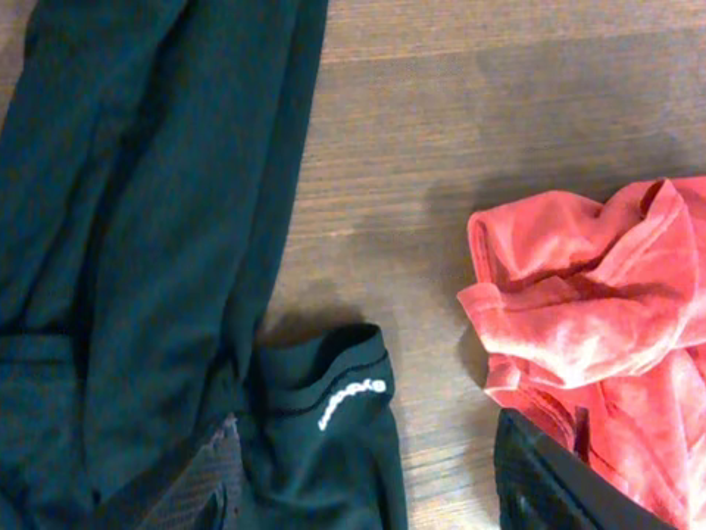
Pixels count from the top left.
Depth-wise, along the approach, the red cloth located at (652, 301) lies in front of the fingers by 14.2cm.
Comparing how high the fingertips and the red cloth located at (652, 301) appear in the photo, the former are lower.
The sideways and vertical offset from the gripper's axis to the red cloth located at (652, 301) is 14.6cm to the right and 5.2cm down.
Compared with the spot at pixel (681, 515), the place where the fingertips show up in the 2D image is higher.
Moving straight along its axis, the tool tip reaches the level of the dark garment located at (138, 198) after 17.1cm.
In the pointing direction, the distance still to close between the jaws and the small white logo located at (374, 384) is 15.0cm.
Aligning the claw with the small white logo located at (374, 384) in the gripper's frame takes 0.3cm to the right and 11.3cm down.
